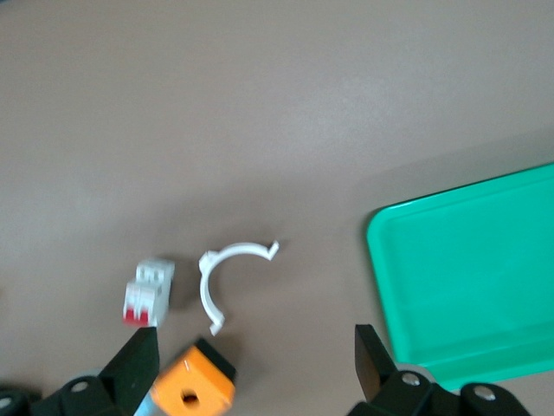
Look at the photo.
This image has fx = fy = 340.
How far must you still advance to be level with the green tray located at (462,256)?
10.7 in
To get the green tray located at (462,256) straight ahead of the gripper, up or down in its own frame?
Down
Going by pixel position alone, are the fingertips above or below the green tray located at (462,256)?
Below
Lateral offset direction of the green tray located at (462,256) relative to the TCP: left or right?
Right
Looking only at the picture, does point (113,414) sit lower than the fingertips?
Yes
